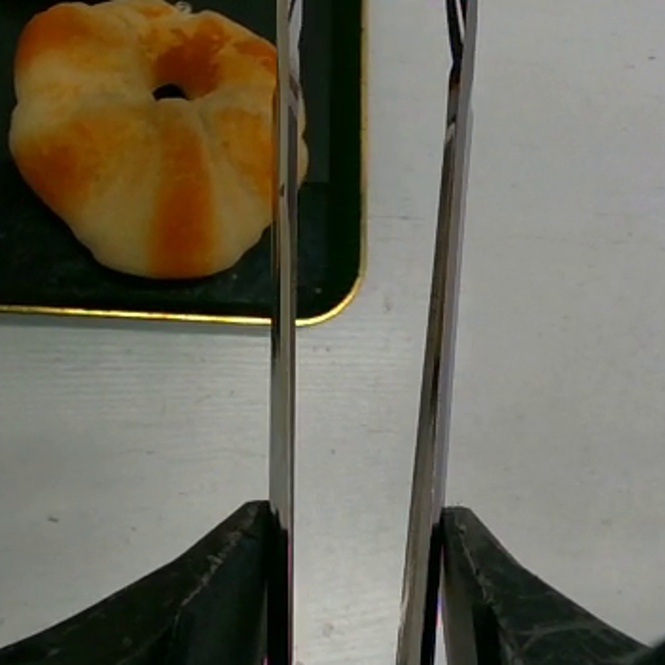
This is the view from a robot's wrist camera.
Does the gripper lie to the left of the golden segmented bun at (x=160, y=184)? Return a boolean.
false
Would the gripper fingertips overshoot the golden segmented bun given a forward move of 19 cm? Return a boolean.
true
